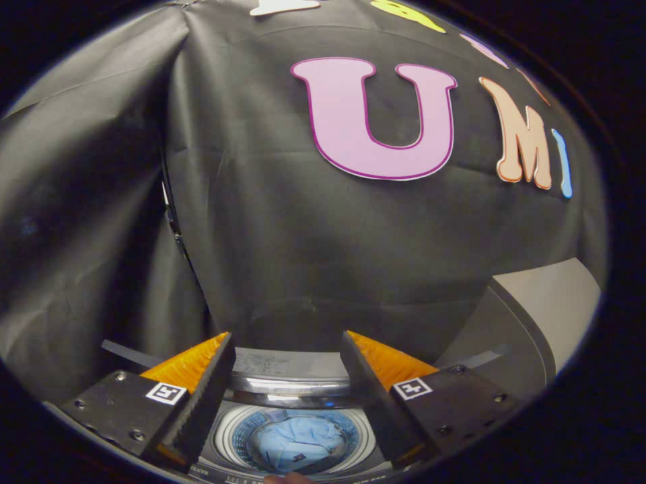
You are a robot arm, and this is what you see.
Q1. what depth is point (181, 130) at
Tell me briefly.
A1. From the lens, point (181, 130) is about 0.217m away.

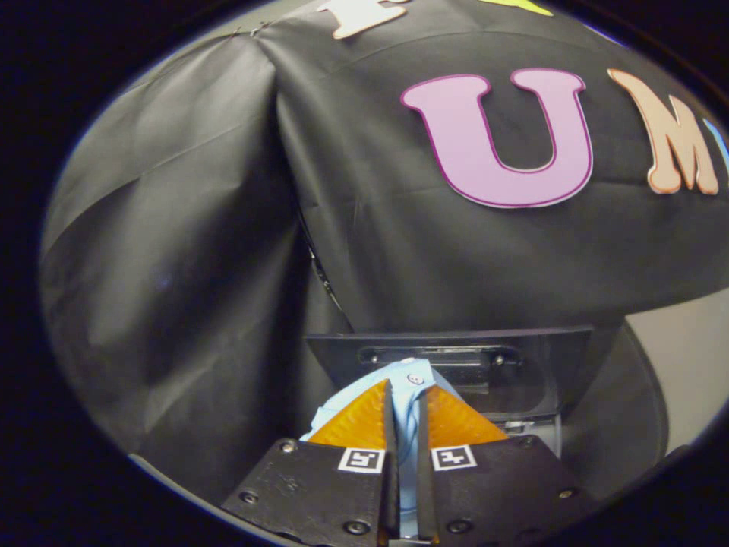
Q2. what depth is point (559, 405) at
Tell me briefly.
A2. From the lens, point (559, 405) is about 0.200m away.

